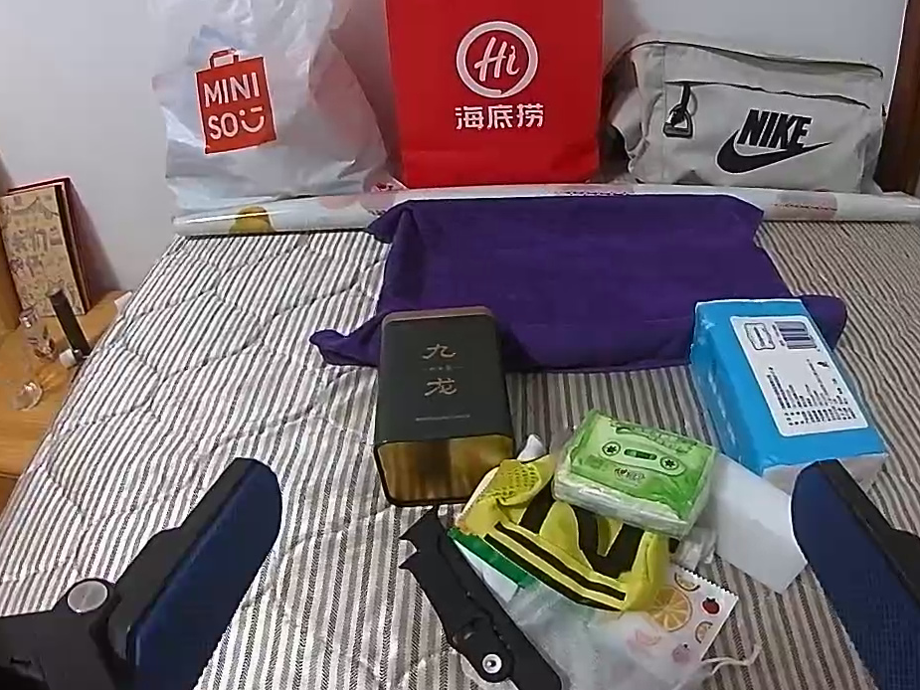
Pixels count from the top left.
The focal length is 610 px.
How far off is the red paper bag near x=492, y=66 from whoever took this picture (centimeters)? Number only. 61.7
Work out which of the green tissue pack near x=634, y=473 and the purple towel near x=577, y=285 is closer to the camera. green tissue pack
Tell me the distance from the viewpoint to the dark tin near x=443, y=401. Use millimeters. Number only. 348
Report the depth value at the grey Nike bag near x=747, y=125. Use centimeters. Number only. 64.4
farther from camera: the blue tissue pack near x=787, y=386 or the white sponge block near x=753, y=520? blue tissue pack
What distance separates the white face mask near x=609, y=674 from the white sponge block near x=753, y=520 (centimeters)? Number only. 11.3
